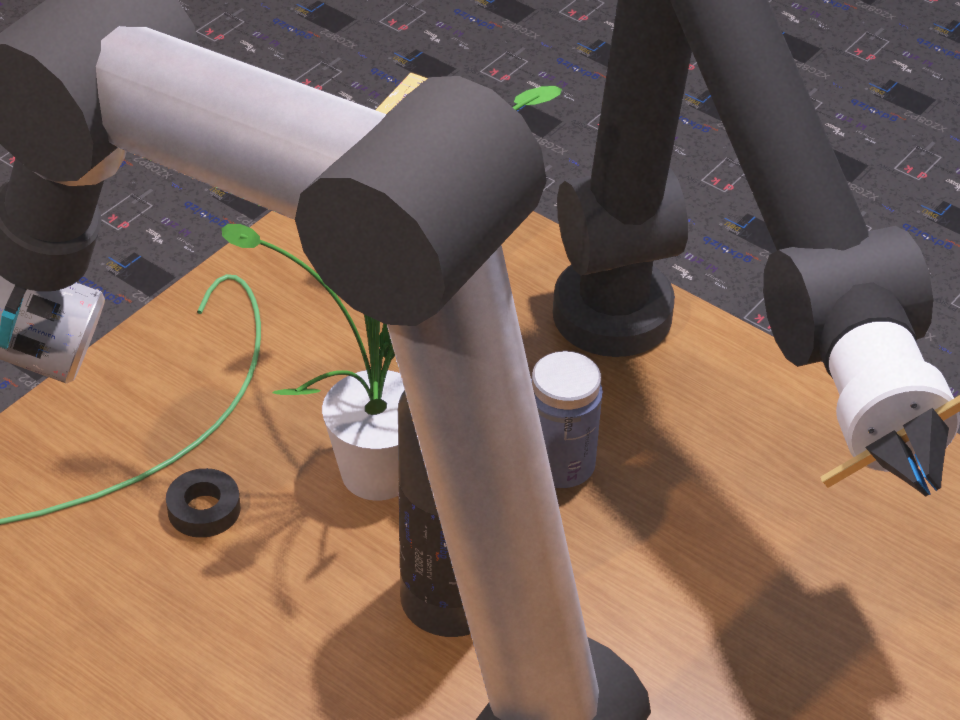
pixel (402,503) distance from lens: 5.0 feet
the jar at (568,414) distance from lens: 5.4 feet
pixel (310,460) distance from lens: 5.7 feet
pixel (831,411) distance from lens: 5.9 feet
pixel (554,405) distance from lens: 5.4 feet
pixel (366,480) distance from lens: 5.6 feet
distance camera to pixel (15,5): 10.9 feet
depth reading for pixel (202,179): 3.9 feet
